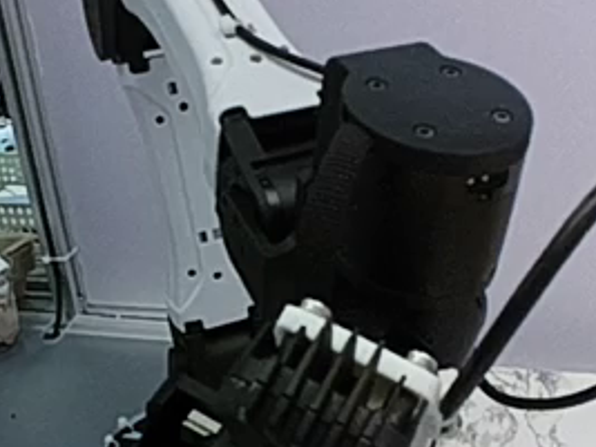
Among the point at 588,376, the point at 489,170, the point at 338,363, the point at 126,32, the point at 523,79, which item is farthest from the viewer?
the point at 588,376

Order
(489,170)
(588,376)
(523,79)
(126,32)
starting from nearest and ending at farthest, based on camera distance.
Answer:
(489,170), (126,32), (523,79), (588,376)

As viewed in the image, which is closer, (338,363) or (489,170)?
(338,363)

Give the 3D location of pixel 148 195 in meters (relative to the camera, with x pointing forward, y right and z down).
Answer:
(0.794, -0.155, -0.030)

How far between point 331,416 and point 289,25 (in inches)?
23.75

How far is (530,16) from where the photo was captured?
2.118ft

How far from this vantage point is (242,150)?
313 millimetres

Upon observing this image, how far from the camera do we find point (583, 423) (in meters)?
0.65

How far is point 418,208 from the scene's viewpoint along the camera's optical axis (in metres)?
0.21

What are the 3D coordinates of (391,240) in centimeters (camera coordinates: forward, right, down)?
(22.2, 2.7, 0.5)

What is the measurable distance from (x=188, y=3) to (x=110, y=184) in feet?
1.47

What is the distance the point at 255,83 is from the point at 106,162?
0.48 metres

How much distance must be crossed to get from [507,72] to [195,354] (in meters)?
0.37

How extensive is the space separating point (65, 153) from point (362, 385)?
715 millimetres

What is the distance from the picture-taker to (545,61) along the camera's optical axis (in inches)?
25.98

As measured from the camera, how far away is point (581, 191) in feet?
2.30

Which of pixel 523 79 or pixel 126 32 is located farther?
pixel 523 79

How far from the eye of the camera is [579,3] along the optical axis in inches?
24.87

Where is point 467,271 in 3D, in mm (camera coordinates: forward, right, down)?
(227, 51, 13)

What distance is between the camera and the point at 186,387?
0.21 m

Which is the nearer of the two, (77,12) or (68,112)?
(77,12)

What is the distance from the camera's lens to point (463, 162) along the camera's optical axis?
20.3 cm

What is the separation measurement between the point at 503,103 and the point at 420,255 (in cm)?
5.2
